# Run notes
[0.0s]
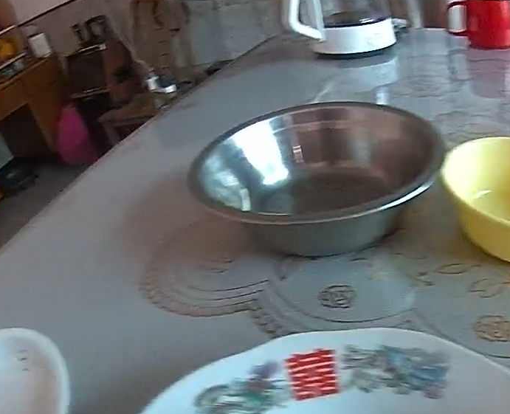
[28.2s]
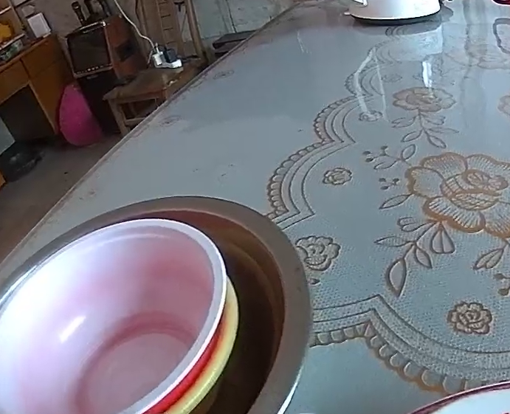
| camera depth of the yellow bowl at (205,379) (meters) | 0.142 |
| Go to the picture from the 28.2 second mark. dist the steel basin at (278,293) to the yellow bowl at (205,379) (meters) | 0.043 |
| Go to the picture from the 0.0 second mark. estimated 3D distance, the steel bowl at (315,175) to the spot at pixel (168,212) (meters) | 0.129 |
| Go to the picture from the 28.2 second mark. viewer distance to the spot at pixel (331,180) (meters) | 0.305 |
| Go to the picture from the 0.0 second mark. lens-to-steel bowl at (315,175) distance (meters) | 0.352 |
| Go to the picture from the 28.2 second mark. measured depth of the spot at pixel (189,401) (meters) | 0.137 |
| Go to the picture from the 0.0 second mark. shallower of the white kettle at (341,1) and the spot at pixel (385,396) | spot at pixel (385,396) |
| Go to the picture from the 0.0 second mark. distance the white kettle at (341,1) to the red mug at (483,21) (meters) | 0.223 |
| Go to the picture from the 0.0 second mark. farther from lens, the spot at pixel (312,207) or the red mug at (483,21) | red mug at (483,21) |
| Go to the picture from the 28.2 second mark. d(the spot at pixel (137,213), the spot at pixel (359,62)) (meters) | 0.341 |
